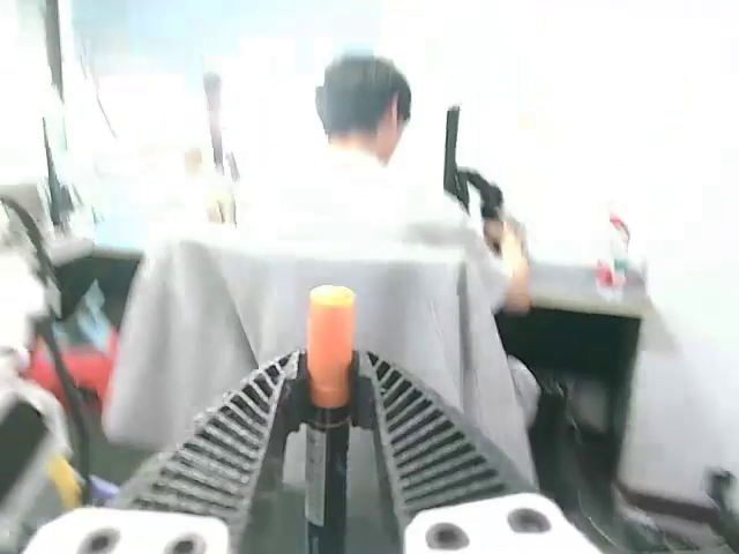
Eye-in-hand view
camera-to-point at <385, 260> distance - 0.60 meters
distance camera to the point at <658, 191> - 1.38 meters
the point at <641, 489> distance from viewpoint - 1.45 meters
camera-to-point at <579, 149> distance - 1.50 meters
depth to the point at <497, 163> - 1.62 meters
